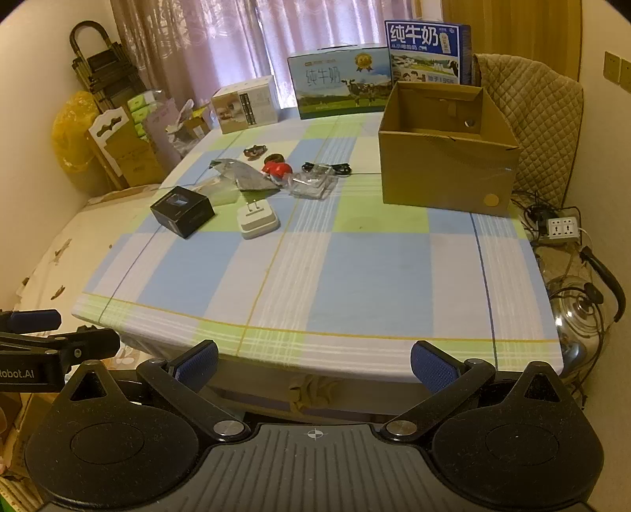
Prompt: As seen in the photo, which lies farther from the camera: the open cardboard box at column 441, row 157 or the white box at column 247, row 104?
A. the white box
B. the open cardboard box
Response: A.

Prompt: Figure out whether the silver foil bag at column 247, row 177 or the padded chair at column 540, row 130 is nearer the camera.
A. the silver foil bag
B. the padded chair
Response: A.

Prompt: Which of the white plug adapter at column 257, row 220 and the red round toy at column 277, row 169 is at the front, depth-wise?
A. the red round toy
B. the white plug adapter
Response: B.

